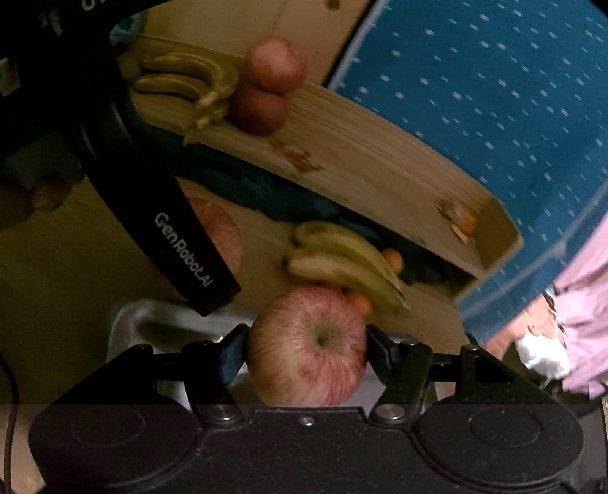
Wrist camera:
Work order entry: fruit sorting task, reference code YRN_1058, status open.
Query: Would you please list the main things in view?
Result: There are apples, bananas, small orange fruits, a metal tray, a wooden shelf, a blue patterned cloth and black gripper parts.
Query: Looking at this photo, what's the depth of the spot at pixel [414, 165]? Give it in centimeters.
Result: 35.6
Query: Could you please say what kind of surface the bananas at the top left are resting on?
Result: A wooden shelf
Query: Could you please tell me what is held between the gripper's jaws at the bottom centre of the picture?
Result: A red apple
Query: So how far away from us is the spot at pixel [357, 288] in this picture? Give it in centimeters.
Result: 27.8
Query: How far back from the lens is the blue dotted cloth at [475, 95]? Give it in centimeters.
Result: 27.2
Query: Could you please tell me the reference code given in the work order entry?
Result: YRN_1058
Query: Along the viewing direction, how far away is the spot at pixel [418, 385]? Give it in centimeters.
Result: 6.8
